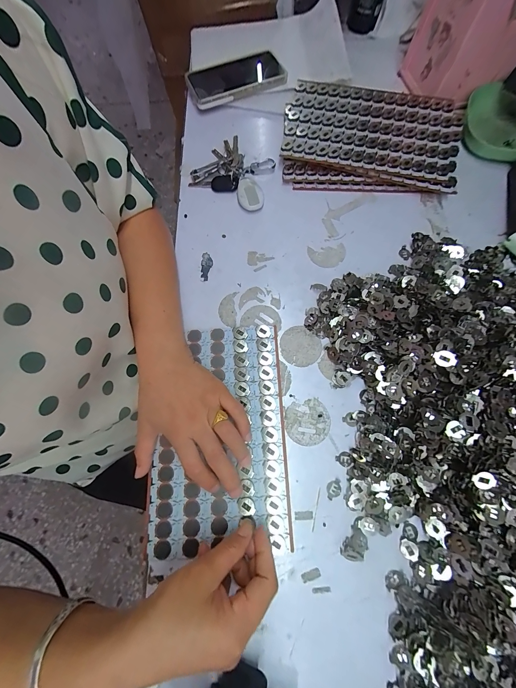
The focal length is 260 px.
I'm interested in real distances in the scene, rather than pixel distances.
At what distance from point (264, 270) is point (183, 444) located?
0.821ft

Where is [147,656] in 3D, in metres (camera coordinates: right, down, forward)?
(-0.077, 0.218, 0.181)

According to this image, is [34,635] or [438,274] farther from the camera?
[438,274]

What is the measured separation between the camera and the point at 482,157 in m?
0.401

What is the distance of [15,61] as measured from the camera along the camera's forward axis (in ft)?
0.564

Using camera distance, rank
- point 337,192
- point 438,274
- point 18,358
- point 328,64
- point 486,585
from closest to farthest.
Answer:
point 18,358, point 486,585, point 438,274, point 337,192, point 328,64

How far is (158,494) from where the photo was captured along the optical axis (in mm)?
289

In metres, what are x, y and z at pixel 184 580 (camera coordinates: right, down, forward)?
(-0.061, 0.196, 0.214)

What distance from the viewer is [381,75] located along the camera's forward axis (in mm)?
497

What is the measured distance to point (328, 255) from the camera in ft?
1.227

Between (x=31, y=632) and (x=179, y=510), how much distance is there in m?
0.130

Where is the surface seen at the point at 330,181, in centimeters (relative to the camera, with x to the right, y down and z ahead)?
(11.3, -25.4, 40.3)

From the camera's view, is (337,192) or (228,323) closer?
(228,323)

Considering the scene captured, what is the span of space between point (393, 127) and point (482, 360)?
371 mm

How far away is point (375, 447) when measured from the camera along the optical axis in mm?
288

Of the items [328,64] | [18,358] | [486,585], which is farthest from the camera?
[328,64]

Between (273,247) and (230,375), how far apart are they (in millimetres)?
197

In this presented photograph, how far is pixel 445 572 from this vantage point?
25.6 cm

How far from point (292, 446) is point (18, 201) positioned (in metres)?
0.323

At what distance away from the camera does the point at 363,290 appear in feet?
1.101

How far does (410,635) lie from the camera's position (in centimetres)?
24.8

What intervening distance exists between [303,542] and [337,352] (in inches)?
8.36

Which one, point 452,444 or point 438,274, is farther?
point 438,274
